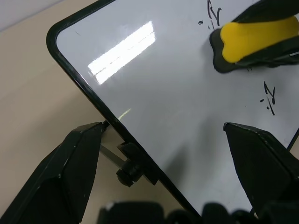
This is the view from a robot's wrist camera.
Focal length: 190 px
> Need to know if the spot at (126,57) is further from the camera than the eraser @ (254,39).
No.
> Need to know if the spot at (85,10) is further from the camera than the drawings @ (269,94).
No.
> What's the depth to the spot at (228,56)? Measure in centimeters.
It's 12.5 centimeters away.
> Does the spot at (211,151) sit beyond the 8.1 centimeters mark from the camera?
Yes.
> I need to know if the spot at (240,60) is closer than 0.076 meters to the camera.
No.
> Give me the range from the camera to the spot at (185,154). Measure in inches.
Roughly 4.3 inches from the viewpoint.
